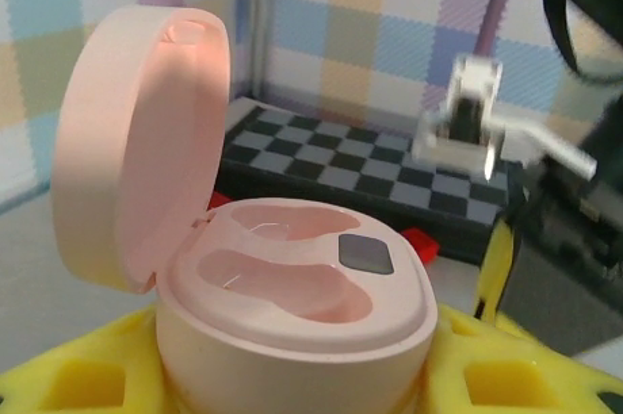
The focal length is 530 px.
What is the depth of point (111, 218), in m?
0.066
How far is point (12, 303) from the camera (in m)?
0.441
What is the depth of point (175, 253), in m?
0.076
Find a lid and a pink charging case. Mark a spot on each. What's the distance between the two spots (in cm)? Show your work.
Lid: at (130, 75), depth ≈ 6.4 cm
Pink charging case: at (251, 359), depth ≈ 5.8 cm
Gap in the image plane ≈ 3.5 cm
Depth gap = 6.4 − 5.8 = 0.6 cm
Distance = √(gap in the image plane² + depth gap²) = √(3.5² + 0.6²) = 3.6 cm
